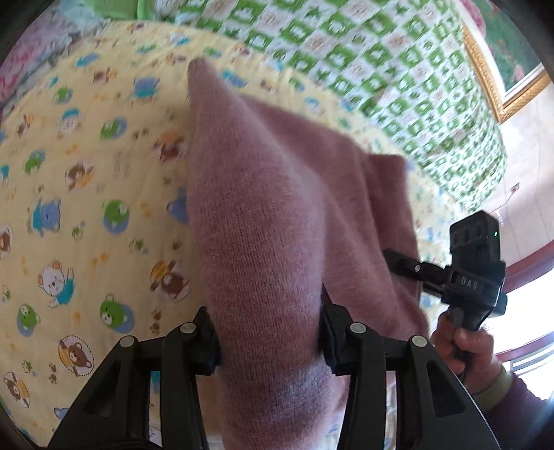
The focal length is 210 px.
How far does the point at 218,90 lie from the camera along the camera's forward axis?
0.115 metres

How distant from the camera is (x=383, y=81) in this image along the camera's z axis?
0.869 feet

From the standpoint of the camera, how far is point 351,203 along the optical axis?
173 mm

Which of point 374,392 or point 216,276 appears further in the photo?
point 216,276

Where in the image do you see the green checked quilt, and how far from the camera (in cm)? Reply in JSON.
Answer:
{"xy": [381, 69], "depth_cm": 24.4}

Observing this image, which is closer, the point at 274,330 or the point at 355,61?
the point at 274,330

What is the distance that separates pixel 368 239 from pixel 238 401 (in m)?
0.153

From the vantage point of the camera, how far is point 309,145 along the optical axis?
169 mm

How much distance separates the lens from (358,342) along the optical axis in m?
0.070

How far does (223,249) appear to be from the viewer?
8.8cm

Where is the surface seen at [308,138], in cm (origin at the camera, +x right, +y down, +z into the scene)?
(2.9, -8.2, 17.1)

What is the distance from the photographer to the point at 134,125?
15.0cm

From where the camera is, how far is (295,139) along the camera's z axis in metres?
0.166

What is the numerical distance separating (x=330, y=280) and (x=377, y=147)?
0.316m

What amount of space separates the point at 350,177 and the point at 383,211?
52mm

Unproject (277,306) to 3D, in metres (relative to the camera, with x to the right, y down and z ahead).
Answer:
(0.001, 0.029, 0.082)

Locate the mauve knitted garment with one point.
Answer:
[277, 194]

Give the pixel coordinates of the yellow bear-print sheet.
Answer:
(87,173)

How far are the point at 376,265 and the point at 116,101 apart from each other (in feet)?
0.958

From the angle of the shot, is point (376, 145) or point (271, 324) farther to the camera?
point (376, 145)
